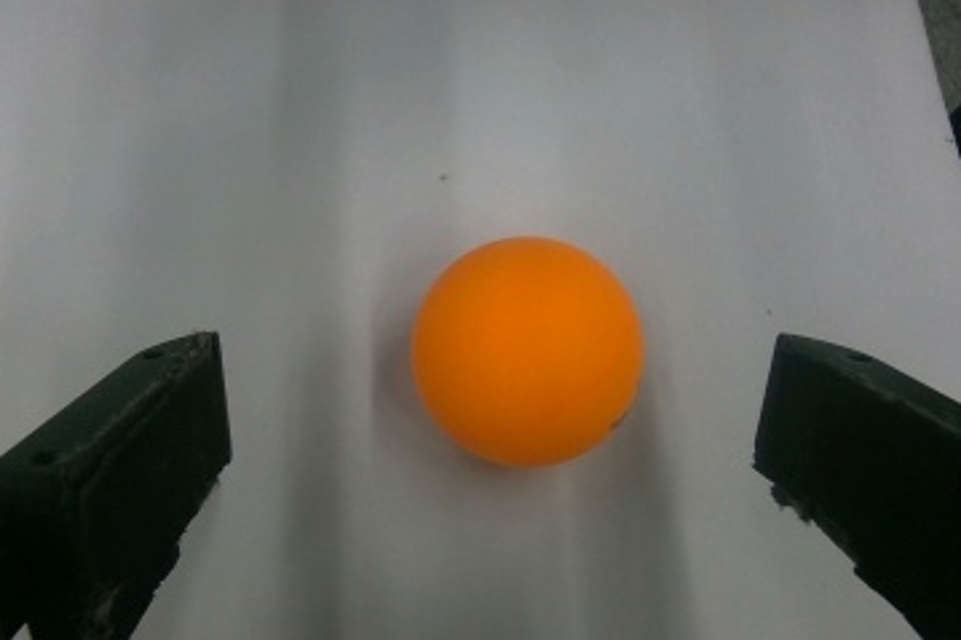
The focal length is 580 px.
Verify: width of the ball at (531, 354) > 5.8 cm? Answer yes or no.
No
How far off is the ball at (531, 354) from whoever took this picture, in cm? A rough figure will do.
9 cm
